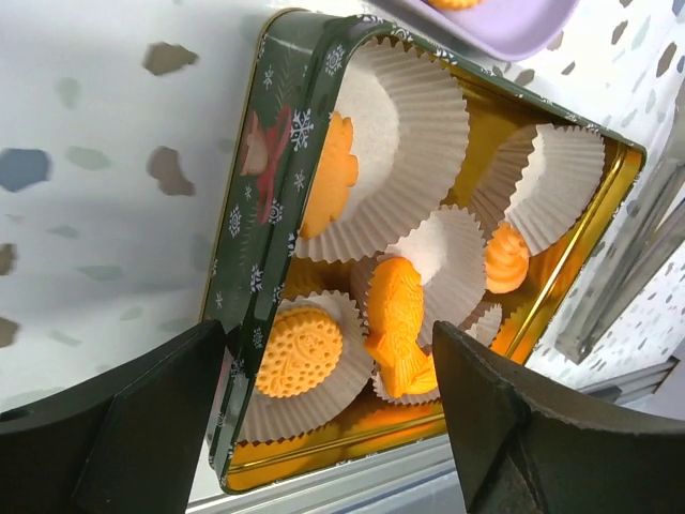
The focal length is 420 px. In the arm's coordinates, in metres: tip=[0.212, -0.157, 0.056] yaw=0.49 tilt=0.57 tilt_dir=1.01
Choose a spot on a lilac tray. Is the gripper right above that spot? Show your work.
Lilac tray: at (510, 29)
Spot straight below the gripper: (293, 286)
Error right in the picture ~ 0.111 m
Error up in the picture ~ 0.088 m
Picture right, in the arm's axes = (cos(yaw), sin(yaw)) = (cos(0.49), sin(0.49)) = (0.882, 0.471)
Picture up, in the arm's axes = (-sin(yaw), cos(yaw)) = (-0.471, 0.882)
Move = error right * picture right + error up * picture up = 0.111 * (0.882, 0.471) + 0.088 * (-0.471, 0.882) = (0.056, 0.130) m
New position = tip + move = (0.212, -0.157) + (0.056, 0.130) = (0.268, -0.027) m
Length of the move = sqrt(0.056**2 + 0.130**2) = 0.142 m
Lined up (within 0.02 m)? 0.142 >= 0.02, so no
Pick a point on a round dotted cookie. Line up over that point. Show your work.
Round dotted cookie: at (305, 339)
Spot straight below the gripper: (293, 286)
Error right in the picture ~ -0.002 m
Error up in the picture ~ -0.019 m
Picture right, in the arm's axes = (cos(yaw), sin(yaw)) = (cos(0.49), sin(0.49)) = (0.882, 0.471)
Picture up, in the arm's axes = (-sin(yaw), cos(yaw)) = (-0.471, 0.882)
Move = error right * picture right + error up * picture up = -0.002 * (0.882, 0.471) + (-0.019) * (-0.471, 0.882) = (0.007, -0.018) m
New position = tip + move = (0.212, -0.157) + (0.007, -0.018) = (0.219, -0.175) m
Length of the move = sqrt(0.007**2 + (-0.018)**2) = 0.019 m
Lined up before the move (within 0.02 m)? 0.019 < 0.02, so yes
